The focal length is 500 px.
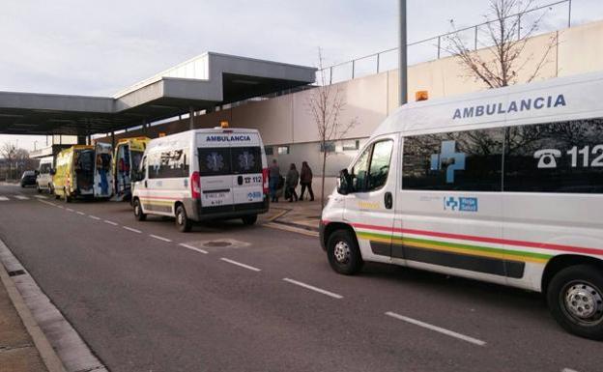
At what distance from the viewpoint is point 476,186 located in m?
5.76

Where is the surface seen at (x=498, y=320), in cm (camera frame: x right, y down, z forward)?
(215, 147, 542)

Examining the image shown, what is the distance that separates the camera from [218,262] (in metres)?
8.86

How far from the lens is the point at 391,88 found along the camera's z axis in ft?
60.9

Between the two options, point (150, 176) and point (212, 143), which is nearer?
point (212, 143)

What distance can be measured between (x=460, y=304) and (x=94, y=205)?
20742 mm

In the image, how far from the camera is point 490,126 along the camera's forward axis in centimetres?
562

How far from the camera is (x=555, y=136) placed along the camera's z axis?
503 centimetres

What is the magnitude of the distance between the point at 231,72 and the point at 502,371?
22.8 metres

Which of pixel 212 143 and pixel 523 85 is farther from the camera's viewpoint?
pixel 212 143

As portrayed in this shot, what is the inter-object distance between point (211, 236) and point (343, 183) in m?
5.53

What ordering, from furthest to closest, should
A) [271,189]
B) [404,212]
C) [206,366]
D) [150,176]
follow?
[271,189] → [150,176] → [404,212] → [206,366]

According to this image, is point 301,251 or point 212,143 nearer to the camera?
point 301,251

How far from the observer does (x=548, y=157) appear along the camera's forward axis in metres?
5.08

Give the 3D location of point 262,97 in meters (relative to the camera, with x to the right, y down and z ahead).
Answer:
(-2.46, -5.59, 31.23)

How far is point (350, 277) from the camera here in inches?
294

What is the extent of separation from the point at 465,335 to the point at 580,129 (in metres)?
2.31

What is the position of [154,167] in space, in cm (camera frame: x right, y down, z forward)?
(-427, -53, 1440)

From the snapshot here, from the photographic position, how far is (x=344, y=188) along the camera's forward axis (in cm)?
749

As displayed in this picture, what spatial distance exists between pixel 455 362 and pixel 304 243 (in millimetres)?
6729

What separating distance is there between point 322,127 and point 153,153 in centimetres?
841

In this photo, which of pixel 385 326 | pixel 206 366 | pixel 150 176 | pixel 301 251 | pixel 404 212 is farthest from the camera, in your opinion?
pixel 150 176

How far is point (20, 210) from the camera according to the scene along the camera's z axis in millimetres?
20984
